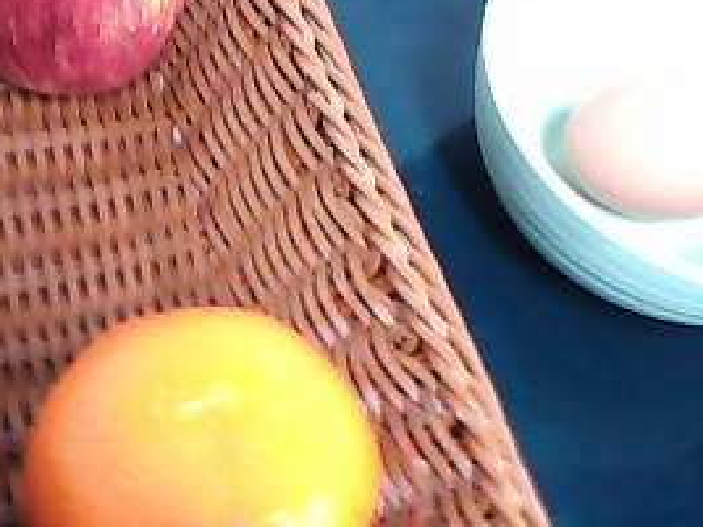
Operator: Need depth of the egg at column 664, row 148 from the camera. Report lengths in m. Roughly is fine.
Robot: 0.38 metres
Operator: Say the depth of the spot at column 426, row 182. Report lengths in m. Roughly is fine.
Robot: 0.38 metres
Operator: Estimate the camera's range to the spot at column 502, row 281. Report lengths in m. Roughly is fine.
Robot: 0.36 metres
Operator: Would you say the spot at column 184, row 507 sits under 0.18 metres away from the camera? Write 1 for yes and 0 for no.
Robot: 0
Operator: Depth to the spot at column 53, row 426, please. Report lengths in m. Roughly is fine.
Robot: 0.25 metres
